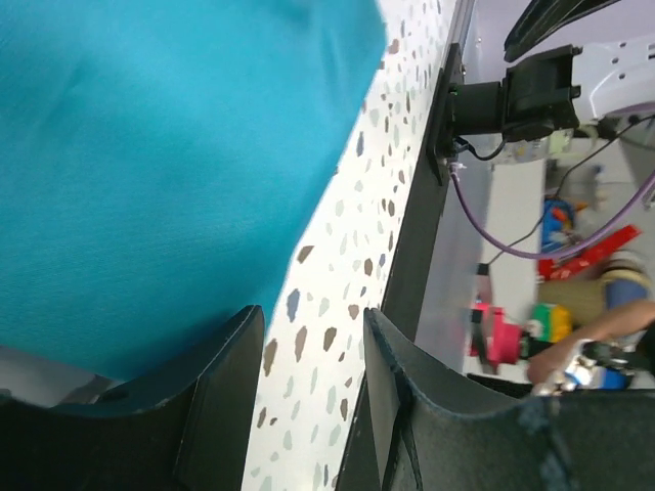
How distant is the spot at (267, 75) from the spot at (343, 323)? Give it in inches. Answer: I get 7.1 in.
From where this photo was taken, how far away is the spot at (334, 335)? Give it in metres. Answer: 0.276 m from the camera.
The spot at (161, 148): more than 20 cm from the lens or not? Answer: No.
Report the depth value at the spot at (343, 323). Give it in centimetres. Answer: Somewhere near 28.9 cm.
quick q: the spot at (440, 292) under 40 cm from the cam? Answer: No.
